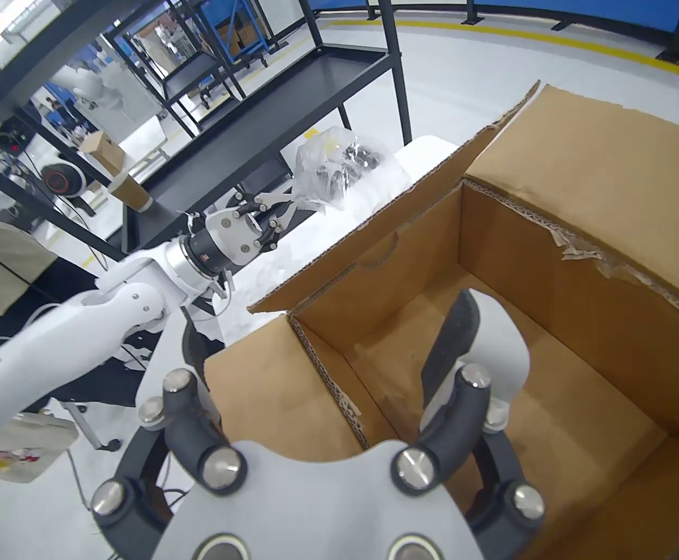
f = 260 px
Query: What depth does the camera see the spot at (515, 254) at? I need it in centimetres. Answer in JSON.
Result: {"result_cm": 26.7}
Query: What depth does the camera see the spot at (514, 48) at? I need it in centimetres. Answer in JSON.
Result: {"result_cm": 157.3}
Query: What depth does the camera see the spot at (49, 185) at? I need it in centimetres. Answer in JSON.
Result: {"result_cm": 89.9}
